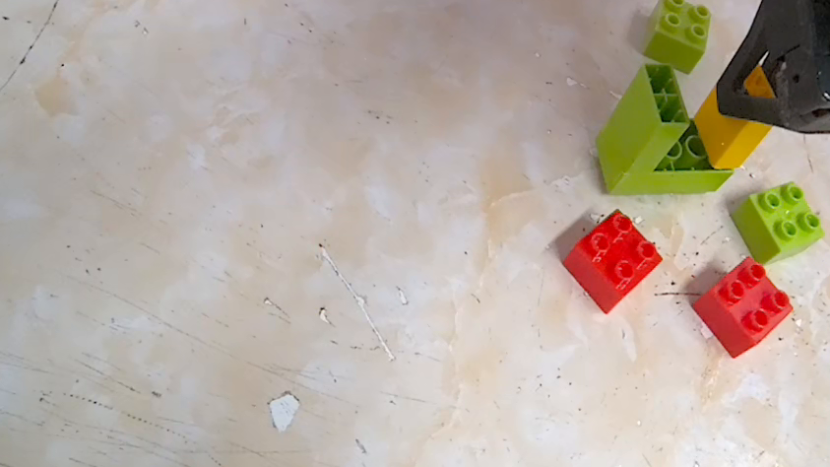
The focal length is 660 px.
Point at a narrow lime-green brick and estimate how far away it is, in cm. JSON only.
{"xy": [779, 228], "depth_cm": 33.1}
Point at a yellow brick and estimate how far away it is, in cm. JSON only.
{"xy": [733, 137], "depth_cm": 31.3}
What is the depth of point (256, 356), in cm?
26.5
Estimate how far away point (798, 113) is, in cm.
22.6
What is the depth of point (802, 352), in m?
0.33
